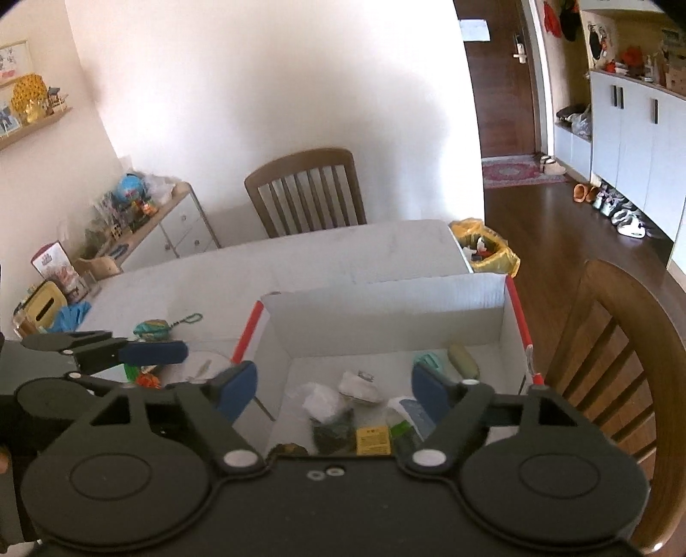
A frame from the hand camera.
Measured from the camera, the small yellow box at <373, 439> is 10.8 in away.
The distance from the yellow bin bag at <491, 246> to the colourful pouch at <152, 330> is 49.0 in.
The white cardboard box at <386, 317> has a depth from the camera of 13.9 in.
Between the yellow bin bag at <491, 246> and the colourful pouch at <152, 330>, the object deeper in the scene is the yellow bin bag.
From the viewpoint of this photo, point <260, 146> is 47.5 in away.
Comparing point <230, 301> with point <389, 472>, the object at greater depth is point <230, 301>.
